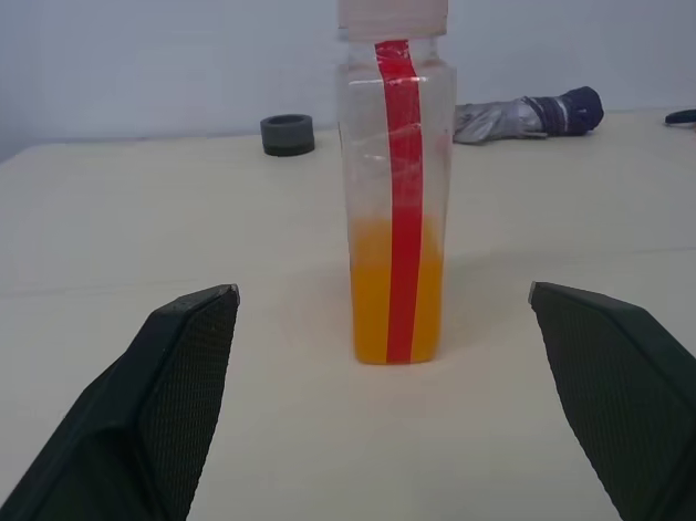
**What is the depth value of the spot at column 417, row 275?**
19.1 centimeters

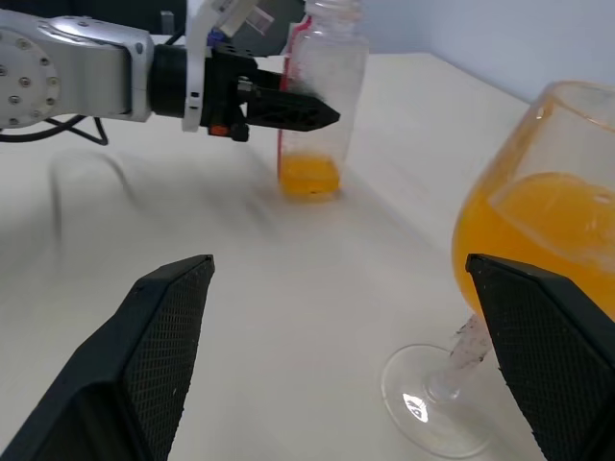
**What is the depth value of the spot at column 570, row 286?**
7.4 centimeters

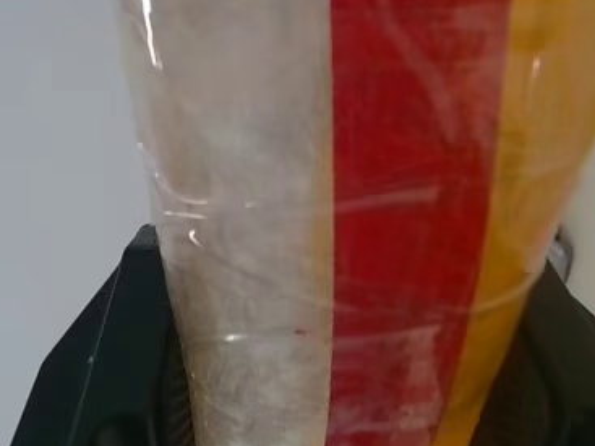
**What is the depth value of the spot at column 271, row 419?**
7.4 centimeters

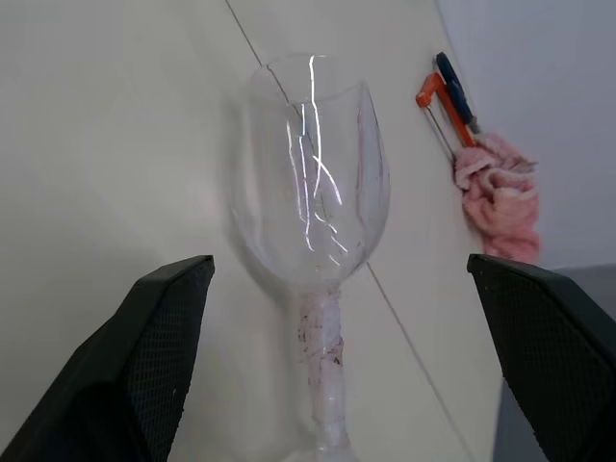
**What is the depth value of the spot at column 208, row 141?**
17.3 centimeters

